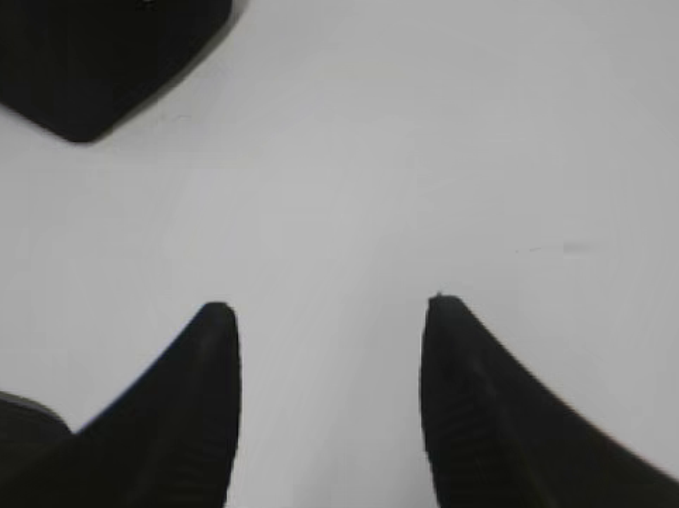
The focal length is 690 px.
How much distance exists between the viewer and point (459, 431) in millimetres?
98

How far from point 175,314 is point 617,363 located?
8.27 inches

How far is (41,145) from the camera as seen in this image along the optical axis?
1.242 ft

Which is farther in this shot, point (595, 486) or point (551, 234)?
point (551, 234)

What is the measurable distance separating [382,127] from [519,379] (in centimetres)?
31.2

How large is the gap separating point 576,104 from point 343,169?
0.147 m

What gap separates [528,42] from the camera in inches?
16.80

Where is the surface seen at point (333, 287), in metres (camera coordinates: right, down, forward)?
(-0.003, 0.017, 0.343)

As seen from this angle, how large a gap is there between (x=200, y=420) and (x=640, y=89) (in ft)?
1.302

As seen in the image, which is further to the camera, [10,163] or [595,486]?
[10,163]

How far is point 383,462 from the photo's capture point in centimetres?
30.5

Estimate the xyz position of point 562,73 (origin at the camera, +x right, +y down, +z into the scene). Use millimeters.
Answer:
(136, -110, 415)

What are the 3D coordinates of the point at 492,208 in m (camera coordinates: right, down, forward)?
(0.082, -0.024, 0.368)

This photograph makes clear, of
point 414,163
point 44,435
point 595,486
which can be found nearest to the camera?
point 595,486

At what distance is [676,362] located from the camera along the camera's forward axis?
330mm

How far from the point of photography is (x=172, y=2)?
378mm

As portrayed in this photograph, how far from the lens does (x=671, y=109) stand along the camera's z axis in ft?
1.327

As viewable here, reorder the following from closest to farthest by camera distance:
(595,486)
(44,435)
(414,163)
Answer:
(595,486)
(44,435)
(414,163)

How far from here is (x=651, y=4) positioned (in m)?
0.446

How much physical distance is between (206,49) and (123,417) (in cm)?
36.7

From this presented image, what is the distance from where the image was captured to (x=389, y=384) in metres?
0.321

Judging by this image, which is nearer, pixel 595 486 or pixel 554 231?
pixel 595 486

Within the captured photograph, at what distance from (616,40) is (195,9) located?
0.856ft
